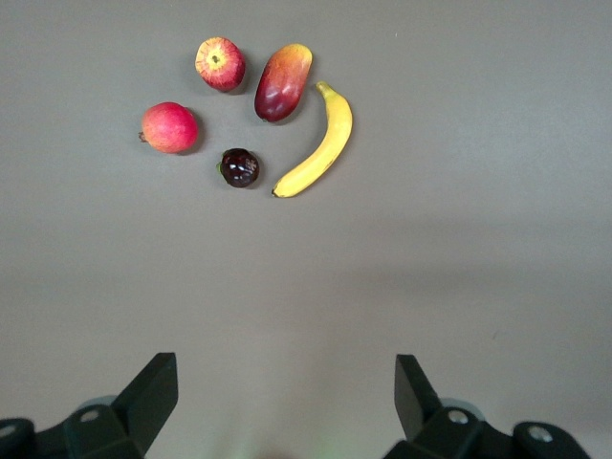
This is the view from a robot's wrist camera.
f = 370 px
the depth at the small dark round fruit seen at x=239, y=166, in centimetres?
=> 56.0 centimetres
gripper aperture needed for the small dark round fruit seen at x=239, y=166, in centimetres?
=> 6.4 centimetres
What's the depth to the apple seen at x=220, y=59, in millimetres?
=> 524 millimetres
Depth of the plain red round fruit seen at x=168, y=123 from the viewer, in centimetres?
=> 53.9 centimetres
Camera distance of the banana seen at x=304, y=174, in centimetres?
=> 57.1 centimetres
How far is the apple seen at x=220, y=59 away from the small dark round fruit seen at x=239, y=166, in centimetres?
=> 15.2 centimetres
